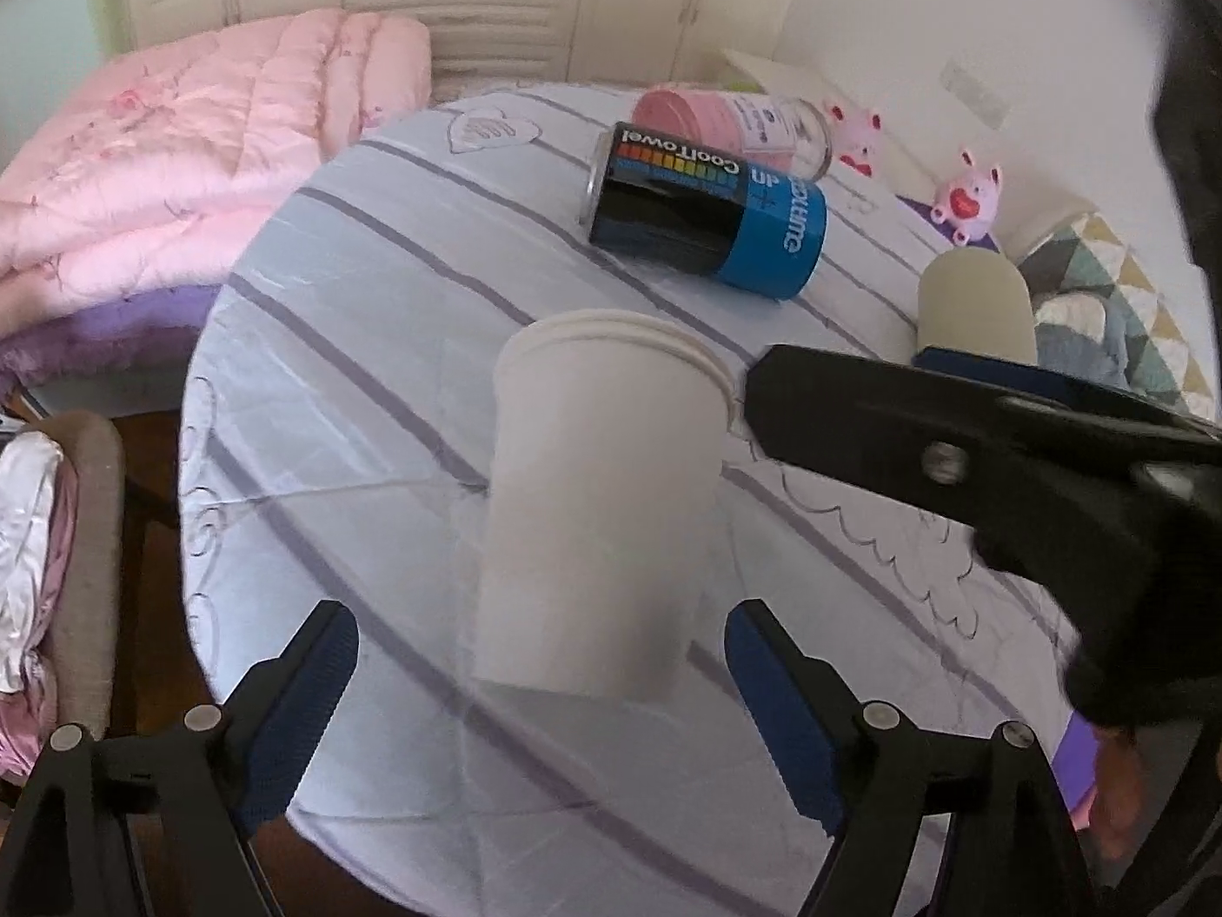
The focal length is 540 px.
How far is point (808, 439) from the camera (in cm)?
7.6
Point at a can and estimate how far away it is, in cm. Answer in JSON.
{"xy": [662, 197], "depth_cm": 20.8}
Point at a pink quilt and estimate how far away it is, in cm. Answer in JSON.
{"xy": [180, 146], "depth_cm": 53.8}
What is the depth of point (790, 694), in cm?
7.9
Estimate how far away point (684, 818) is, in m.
0.13
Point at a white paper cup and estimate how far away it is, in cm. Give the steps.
Location: (614, 409)
Opposite edges: (491, 490), (708, 515)
Size in pixels = sqrt((708 - 491)^2 + (515 - 490)^2) = 218 px
Physical size: about 5.5 cm
Depth = focal length * physical size / size in pixels = 540 * 5.5 / 218 = 13.6 cm
